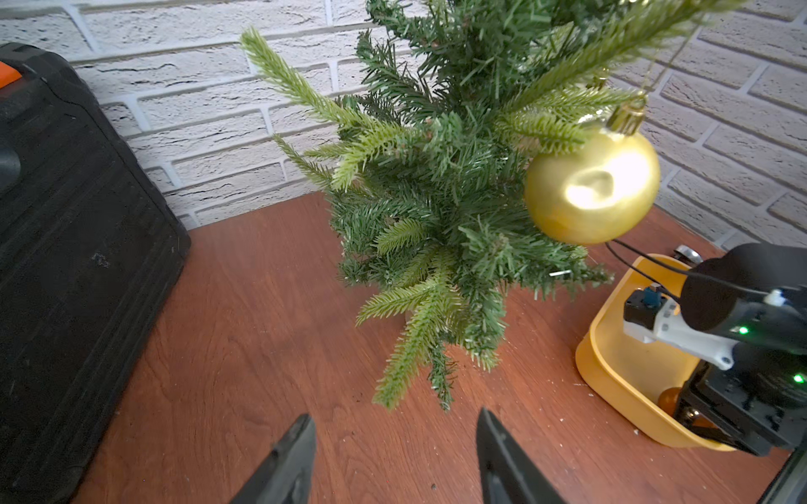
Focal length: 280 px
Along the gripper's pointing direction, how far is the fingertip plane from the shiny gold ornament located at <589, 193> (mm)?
Approximately 58 millimeters.
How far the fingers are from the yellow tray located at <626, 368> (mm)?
434 millimeters.
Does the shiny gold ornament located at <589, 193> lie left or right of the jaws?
Right, I think.
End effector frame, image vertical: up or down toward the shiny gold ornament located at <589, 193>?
Direction: up.
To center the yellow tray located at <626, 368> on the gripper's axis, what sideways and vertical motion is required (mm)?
It's 312 millimeters to the right and 211 millimeters down in the gripper's frame.
